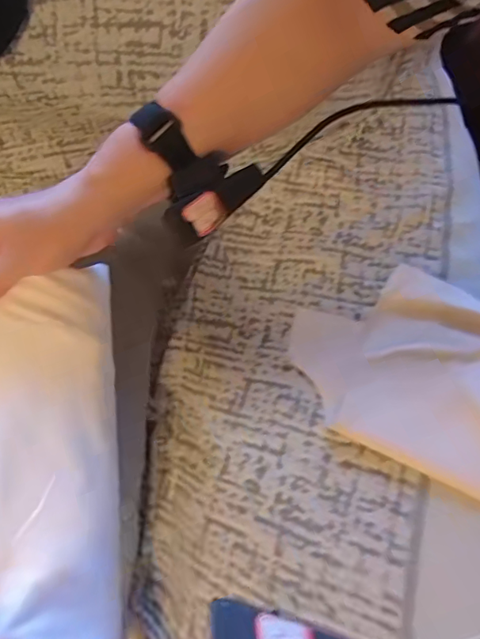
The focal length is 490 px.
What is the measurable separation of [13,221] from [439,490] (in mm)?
468

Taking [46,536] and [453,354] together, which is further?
[453,354]

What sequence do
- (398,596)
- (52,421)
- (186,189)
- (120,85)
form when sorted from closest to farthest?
(186,189)
(52,421)
(120,85)
(398,596)

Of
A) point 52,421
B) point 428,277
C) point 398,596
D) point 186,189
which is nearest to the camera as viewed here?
point 186,189

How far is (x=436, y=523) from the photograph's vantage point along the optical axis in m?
0.549

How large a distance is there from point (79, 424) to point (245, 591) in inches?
10.88

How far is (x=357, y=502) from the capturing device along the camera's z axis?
1.791 feet

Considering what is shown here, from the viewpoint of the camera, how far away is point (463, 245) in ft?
2.042

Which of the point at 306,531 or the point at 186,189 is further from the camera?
the point at 306,531

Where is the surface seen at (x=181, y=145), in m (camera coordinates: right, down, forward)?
(-0.037, -0.114, 0.305)

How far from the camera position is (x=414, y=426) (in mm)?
552

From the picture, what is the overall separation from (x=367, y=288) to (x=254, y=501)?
0.256 metres

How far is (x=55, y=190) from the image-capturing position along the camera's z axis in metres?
0.317

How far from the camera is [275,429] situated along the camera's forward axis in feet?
1.863

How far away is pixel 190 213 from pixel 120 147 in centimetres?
6.7

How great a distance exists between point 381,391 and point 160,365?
10.45 inches

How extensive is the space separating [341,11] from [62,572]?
0.375m

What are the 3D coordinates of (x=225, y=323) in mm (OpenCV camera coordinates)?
(-21, 0, 624)

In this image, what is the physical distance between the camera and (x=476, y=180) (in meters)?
0.647

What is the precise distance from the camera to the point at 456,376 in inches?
22.13

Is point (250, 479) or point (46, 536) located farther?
point (250, 479)

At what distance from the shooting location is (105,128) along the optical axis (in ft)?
1.814

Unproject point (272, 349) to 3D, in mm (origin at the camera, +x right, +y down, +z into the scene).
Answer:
(32, 27, 591)
